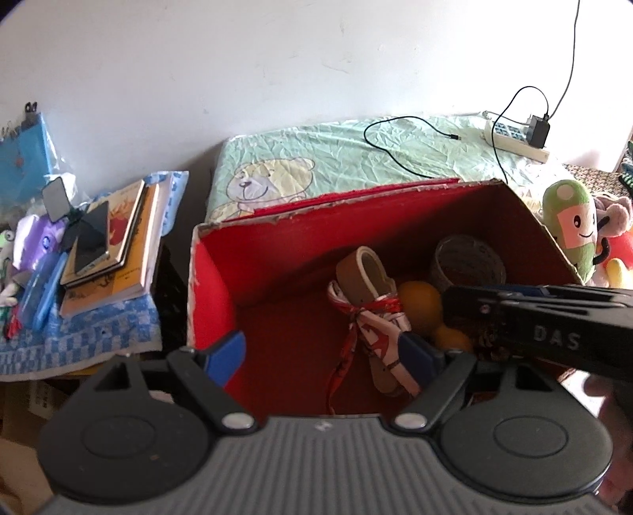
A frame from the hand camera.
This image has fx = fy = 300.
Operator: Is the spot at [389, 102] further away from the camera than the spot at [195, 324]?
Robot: Yes
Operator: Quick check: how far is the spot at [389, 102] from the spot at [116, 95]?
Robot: Roughly 60.9 centimeters in a straight line.
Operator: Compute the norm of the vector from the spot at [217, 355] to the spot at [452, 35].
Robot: The distance is about 73.1 centimeters.
